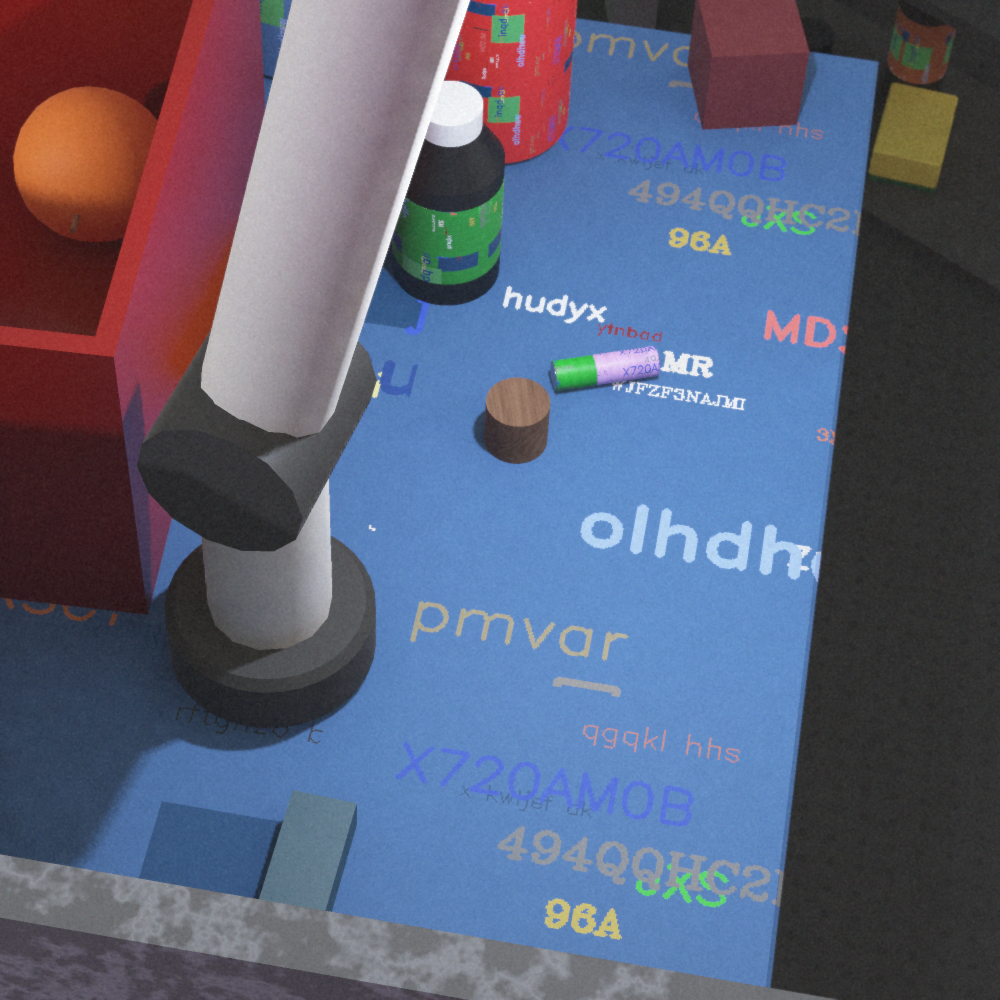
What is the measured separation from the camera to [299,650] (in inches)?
40.39

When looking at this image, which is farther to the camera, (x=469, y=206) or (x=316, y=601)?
(x=469, y=206)

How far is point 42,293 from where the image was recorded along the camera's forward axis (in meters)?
1.186

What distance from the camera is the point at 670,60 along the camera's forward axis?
4.294 ft

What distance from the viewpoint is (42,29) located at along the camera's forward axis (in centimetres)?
120.7

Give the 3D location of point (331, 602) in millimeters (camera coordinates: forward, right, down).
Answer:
(1041, -71, 43)

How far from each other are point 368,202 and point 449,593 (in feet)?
1.040

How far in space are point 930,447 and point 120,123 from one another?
1.250m

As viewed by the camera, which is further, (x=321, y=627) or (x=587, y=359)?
(x=587, y=359)

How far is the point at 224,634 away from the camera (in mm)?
1029

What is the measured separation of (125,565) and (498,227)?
257 mm

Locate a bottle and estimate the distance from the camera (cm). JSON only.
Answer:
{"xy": [452, 205], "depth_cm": 114.1}

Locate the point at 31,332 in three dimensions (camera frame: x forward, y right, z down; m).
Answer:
(0.948, -0.180, -0.064)

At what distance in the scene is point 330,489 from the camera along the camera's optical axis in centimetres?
112.3

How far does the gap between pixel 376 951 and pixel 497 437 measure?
17.56 inches

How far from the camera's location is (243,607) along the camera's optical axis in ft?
3.296

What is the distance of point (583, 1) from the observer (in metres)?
2.605

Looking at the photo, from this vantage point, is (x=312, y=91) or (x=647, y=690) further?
(x=647, y=690)
